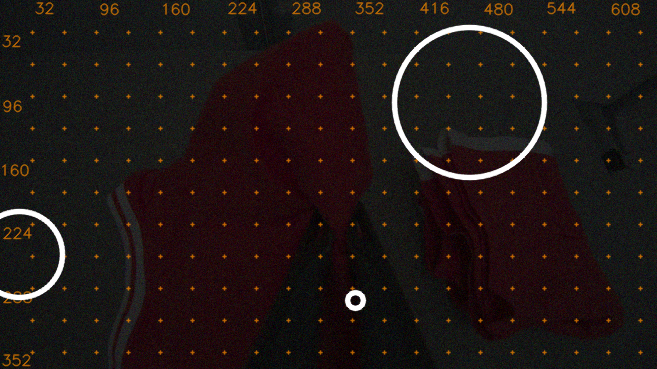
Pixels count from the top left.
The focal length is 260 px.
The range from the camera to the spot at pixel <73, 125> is 245 mm.
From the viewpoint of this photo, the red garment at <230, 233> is 116 mm away.
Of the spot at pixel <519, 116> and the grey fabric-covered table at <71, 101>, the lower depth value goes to the grey fabric-covered table at <71, 101>.
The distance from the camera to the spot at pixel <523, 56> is 613 mm.
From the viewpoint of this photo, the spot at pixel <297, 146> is 91 mm away.
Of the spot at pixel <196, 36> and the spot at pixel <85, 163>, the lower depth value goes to the spot at pixel <85, 163>.
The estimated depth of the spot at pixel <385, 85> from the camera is 304 mm.
